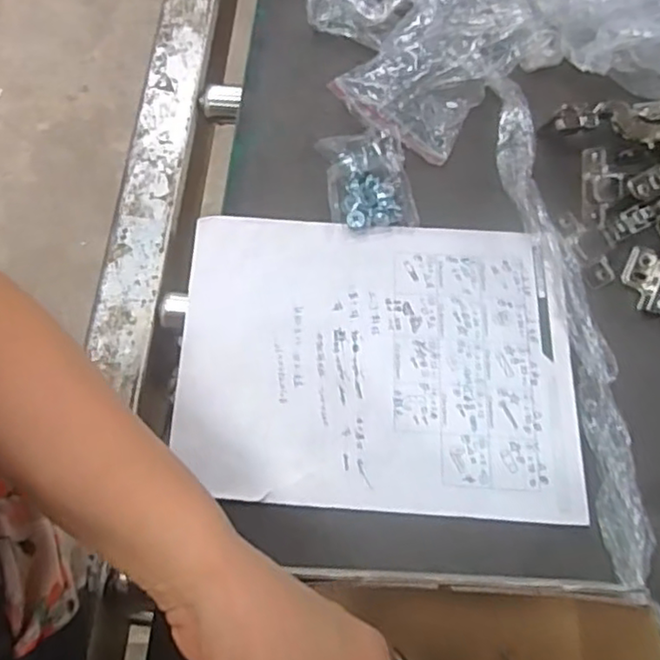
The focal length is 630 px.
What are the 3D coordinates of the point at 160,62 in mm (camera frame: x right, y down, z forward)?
(-159, -250, 556)

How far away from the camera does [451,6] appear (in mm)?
523

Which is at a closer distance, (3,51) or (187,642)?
(187,642)

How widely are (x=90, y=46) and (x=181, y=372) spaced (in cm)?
144.5

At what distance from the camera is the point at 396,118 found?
52.9cm

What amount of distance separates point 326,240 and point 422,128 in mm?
134

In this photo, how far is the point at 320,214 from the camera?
50.7cm

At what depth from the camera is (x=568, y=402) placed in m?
0.47

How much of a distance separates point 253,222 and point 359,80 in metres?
0.15

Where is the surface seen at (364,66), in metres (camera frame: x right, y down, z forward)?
(0.030, -0.227, 0.525)

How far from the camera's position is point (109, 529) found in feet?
0.91

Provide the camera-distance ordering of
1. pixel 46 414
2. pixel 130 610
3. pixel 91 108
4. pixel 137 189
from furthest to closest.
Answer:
pixel 91 108, pixel 137 189, pixel 130 610, pixel 46 414

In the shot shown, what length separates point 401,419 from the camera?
1.530ft

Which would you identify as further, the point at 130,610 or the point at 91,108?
the point at 91,108

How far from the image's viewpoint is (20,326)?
27.7 cm

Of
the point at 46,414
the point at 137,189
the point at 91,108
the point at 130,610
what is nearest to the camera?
the point at 46,414

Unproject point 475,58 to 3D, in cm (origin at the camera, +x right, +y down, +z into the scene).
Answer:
(12.3, -23.1, 52.4)

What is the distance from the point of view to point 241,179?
1.684 feet

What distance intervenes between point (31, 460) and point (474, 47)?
1.528 feet

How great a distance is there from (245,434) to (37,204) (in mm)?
1260

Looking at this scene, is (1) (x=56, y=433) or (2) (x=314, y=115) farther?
(2) (x=314, y=115)

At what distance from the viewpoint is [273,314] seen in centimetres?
48.4

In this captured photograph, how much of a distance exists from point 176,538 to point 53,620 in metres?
0.11
